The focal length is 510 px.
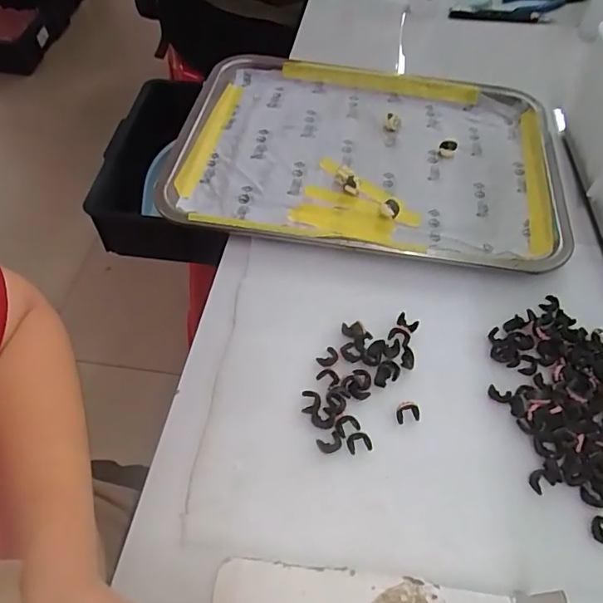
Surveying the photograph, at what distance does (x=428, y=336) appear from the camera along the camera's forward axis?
0.375 metres

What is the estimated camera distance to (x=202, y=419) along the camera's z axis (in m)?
0.339

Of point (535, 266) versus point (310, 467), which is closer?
point (310, 467)

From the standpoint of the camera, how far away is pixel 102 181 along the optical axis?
765 millimetres

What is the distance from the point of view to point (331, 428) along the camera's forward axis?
332mm

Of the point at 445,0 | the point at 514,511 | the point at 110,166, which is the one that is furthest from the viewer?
the point at 110,166

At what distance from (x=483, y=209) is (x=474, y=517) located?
267 mm

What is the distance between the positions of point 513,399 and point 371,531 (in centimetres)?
13.3

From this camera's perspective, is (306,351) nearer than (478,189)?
Yes

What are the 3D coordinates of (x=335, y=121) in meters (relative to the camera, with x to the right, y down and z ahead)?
(0.035, -0.186, 0.527)

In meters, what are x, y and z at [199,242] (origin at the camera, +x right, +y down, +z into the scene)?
(-0.150, -0.086, 0.753)

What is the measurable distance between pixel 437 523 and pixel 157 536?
0.544 feet

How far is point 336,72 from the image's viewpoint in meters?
0.566

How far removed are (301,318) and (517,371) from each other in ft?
0.523

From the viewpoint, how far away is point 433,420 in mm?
341

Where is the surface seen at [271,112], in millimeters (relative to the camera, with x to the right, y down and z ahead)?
(-32, -198, 535)

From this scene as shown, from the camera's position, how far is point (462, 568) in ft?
0.961

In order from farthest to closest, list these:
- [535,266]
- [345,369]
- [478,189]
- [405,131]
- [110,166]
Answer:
1. [110,166]
2. [405,131]
3. [478,189]
4. [535,266]
5. [345,369]

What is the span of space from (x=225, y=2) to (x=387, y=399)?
934 millimetres

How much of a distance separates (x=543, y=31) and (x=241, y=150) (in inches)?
18.19

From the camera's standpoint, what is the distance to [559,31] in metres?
0.664

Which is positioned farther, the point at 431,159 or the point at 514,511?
the point at 431,159

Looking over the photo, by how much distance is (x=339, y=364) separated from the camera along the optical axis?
0.360m
